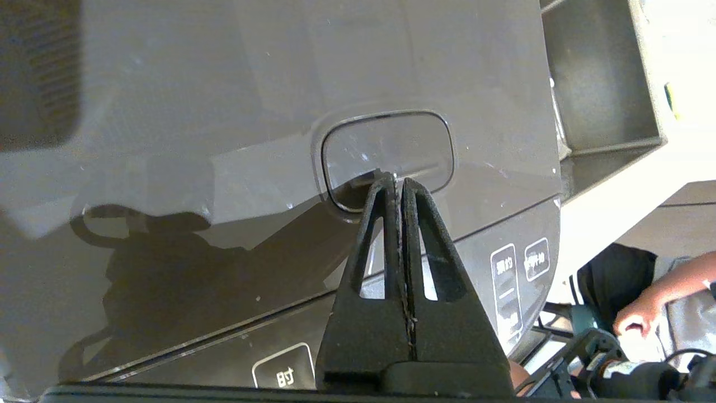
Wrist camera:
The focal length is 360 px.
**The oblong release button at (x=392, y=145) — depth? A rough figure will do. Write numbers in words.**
Thirteen centimetres.

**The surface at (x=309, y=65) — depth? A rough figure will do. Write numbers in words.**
Twelve centimetres.

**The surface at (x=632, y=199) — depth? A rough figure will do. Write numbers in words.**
Sixty-seven centimetres.

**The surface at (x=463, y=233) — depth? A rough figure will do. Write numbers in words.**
Fifteen centimetres.

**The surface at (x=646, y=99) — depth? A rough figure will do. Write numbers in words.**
Seventy-eight centimetres.

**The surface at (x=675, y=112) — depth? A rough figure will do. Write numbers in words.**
Eighty centimetres.

